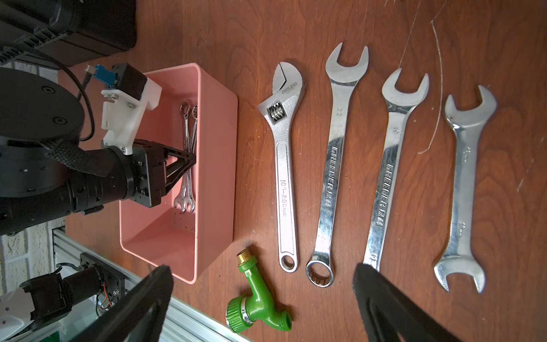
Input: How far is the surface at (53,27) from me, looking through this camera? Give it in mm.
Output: 284
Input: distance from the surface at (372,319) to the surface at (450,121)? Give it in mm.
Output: 174
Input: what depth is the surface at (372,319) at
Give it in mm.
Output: 85
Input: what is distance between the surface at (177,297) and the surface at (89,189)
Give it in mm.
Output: 266
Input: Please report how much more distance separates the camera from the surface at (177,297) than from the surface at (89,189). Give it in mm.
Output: 165
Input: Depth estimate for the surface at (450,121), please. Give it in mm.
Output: 168
